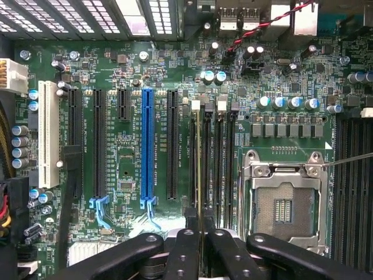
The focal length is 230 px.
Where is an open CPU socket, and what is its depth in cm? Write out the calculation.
Pixel: (284, 204)
Opposite edges: (247, 201), (326, 202)
Apparent size = sqrt((326 - 247)^2 + (202 - 201)^2) = 79 px
Real size: about 7.0 cm
Distance from the camera = focal length * real size / apparent size = 230 * 7.0 / 79 = 20.4 cm
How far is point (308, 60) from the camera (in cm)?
19.5
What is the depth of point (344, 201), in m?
0.20
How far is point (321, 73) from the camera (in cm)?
19.4
